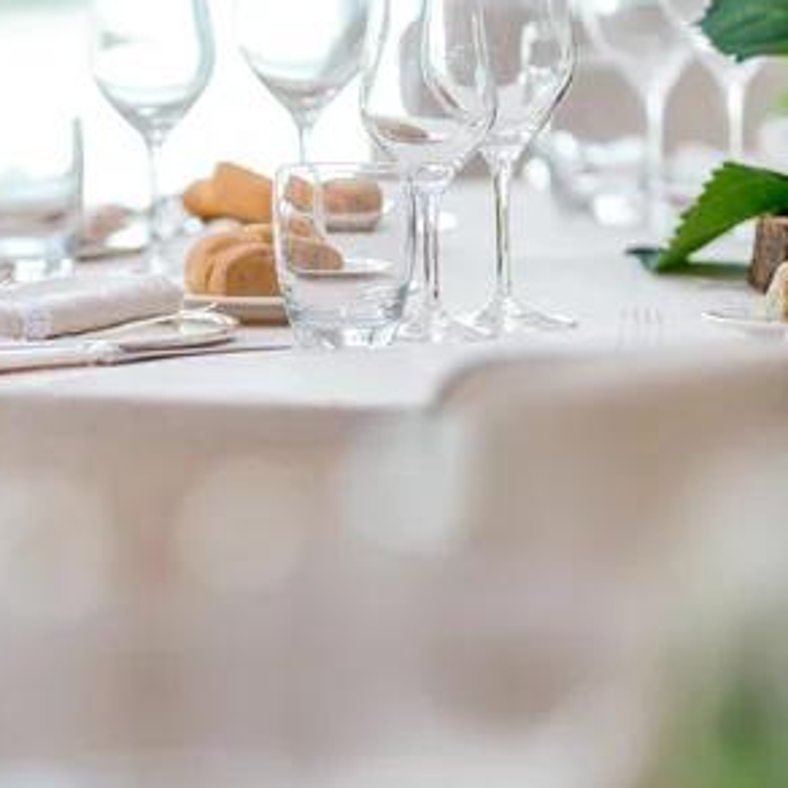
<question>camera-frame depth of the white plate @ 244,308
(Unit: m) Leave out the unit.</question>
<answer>2.414</answer>
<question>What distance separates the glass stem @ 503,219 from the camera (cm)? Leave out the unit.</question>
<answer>240.1</answer>
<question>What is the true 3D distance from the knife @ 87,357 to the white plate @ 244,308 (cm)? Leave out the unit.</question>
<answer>19.5</answer>
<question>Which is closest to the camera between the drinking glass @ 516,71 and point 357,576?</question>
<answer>point 357,576</answer>
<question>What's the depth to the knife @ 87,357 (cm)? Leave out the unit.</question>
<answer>224.0</answer>
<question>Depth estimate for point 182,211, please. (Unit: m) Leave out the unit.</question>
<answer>2.965</answer>
